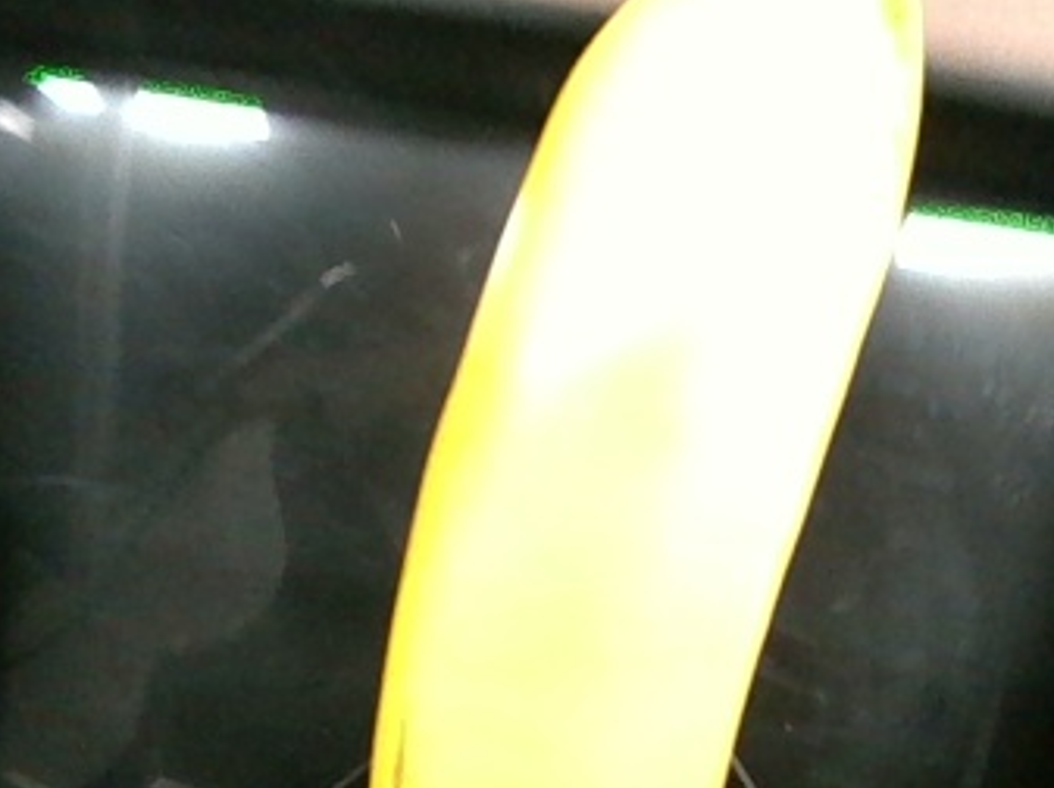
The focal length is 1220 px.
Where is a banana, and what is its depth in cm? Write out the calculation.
Location: (692, 257)
Edges: (433, 450), (795, 535)
Size in pixels = sqrt((795 - 433)^2 + (535 - 450)^2) = 372 px
Actual size: about 3.4 cm
Depth = focal length * actual size / size in pixels = 1220 * 3.4 / 372 = 11.2 cm
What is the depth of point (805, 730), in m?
0.269
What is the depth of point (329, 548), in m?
0.266
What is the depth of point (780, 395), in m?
0.105
